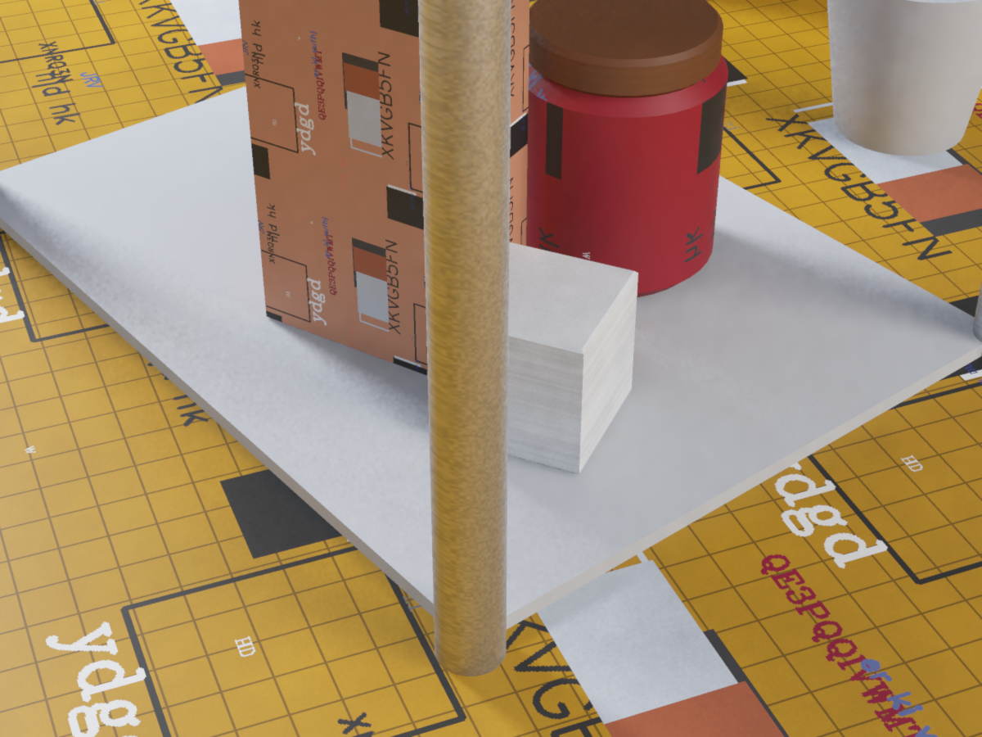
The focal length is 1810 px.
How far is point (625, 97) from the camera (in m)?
0.635
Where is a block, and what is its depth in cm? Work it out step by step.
Pixel: (566, 354)
Edges: (561, 469), (573, 257)
Span in the image = sqrt((573 - 561)^2 + (469 - 257)^2) = 212 px
Physical span ≈ 7.2 cm
Depth = focal length * physical span / span in the image = 1810 * 7.2 / 212 = 61.5 cm
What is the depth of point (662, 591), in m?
0.566
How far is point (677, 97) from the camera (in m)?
0.639
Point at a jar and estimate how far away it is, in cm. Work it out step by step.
Pixel: (626, 133)
Edges: (528, 146), (721, 149)
Span in the image = sqrt((721 - 528)^2 + (149 - 146)^2) = 193 px
Physical span ≈ 7.2 cm
Depth = focal length * physical span / span in the image = 1810 * 7.2 / 193 = 67.5 cm
